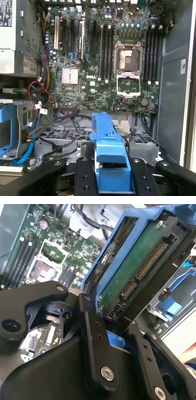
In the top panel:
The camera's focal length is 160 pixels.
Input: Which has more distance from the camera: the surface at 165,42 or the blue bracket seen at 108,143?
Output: the surface at 165,42
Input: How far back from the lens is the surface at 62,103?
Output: 450 mm
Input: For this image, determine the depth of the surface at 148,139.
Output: 414 mm
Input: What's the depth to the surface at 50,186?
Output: 91 mm
